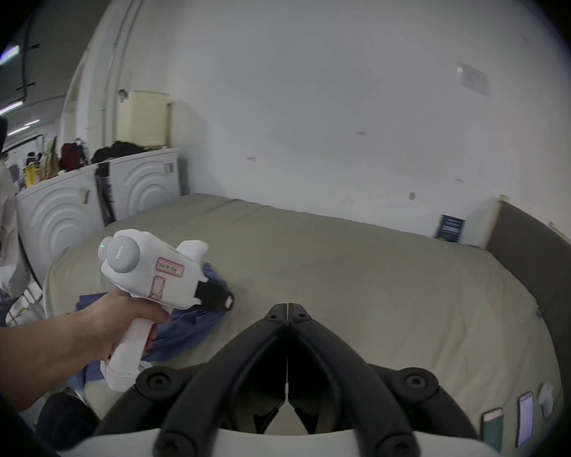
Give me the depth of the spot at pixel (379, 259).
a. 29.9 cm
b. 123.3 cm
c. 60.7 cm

c

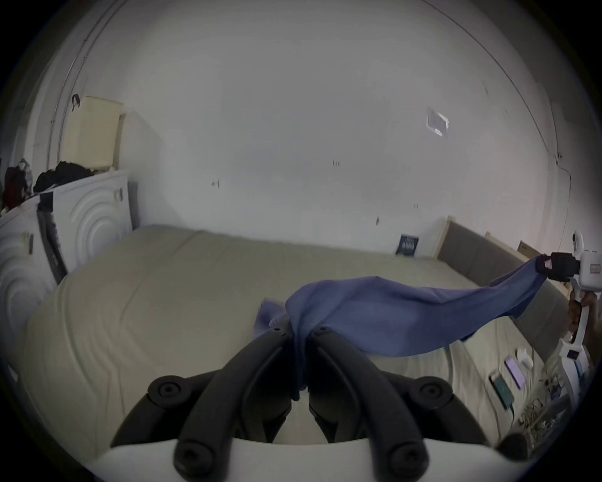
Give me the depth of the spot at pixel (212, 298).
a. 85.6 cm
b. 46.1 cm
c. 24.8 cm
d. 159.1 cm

b

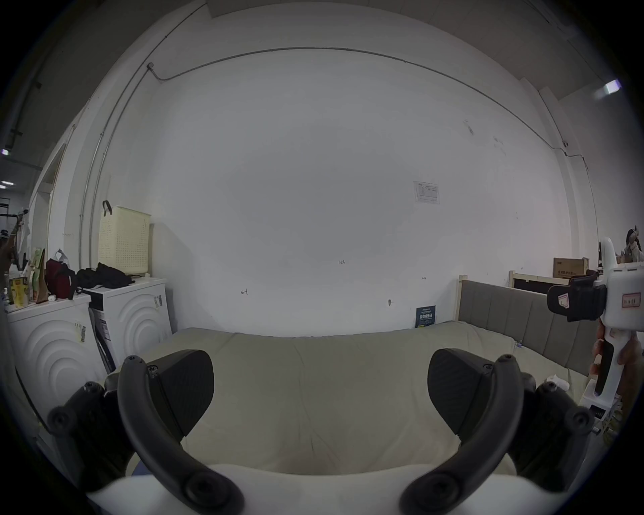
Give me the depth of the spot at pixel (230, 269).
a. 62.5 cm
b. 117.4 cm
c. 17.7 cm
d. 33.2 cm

b

